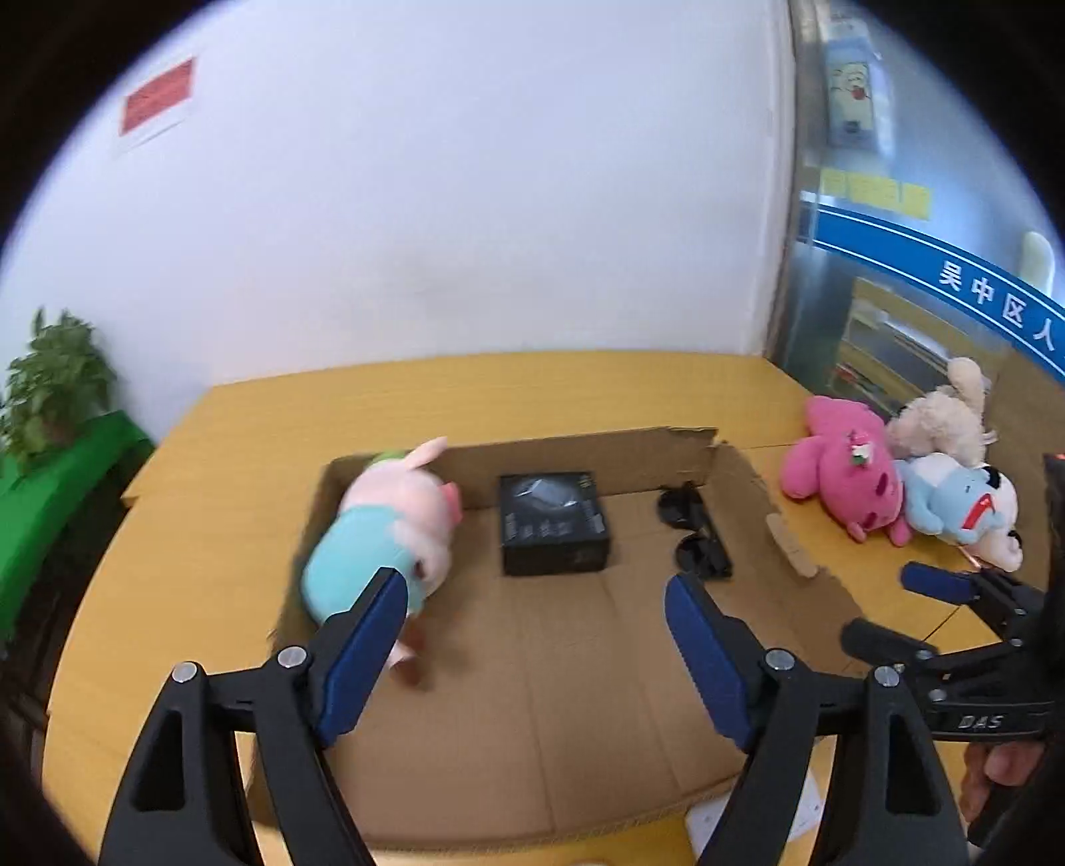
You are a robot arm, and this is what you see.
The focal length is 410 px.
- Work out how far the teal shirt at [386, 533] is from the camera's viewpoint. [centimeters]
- About 28.3 cm
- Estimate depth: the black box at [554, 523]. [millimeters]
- About 367 mm
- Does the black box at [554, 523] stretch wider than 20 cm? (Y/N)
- N
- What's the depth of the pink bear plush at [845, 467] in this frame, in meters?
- About 0.409 m
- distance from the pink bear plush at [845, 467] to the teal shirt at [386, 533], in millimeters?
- About 518 mm
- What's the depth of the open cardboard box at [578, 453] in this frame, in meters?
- About 0.437 m
